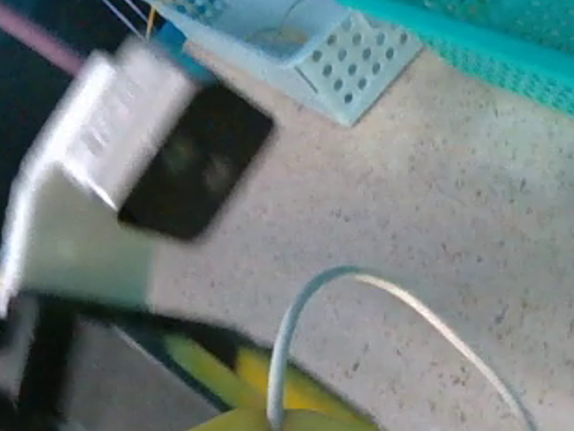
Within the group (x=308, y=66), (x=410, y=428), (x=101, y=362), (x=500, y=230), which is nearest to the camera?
(x=101, y=362)

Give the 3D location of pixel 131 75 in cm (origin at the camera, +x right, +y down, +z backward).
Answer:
(-3.6, -3.3, -16.9)

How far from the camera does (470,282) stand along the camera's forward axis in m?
0.406

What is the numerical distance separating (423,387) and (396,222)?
0.110 metres

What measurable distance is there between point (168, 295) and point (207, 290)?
0.124ft

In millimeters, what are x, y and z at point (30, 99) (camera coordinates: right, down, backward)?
(-264, -119, -740)

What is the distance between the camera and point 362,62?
0.500 meters

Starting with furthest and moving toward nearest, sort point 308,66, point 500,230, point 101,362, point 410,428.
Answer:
1. point 308,66
2. point 500,230
3. point 410,428
4. point 101,362

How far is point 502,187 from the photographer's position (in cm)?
42.8

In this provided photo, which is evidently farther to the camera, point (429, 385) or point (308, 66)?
point (308, 66)

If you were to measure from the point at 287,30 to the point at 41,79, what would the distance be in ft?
0.907

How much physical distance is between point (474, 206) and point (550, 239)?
0.053 meters

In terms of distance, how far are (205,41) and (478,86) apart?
0.860 ft

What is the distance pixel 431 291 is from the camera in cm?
41.8

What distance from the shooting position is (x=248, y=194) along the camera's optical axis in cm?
55.5

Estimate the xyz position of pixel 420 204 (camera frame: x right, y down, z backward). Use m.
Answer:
(0.082, -0.007, -0.456)

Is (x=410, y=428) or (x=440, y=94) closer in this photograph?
(x=410, y=428)

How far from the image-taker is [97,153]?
168 millimetres

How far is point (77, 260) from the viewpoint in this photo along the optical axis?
184mm

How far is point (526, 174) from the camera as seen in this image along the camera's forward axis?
0.423 meters

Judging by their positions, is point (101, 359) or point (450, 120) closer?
point (101, 359)

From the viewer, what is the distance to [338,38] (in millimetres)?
478

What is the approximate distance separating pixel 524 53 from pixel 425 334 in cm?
16.2
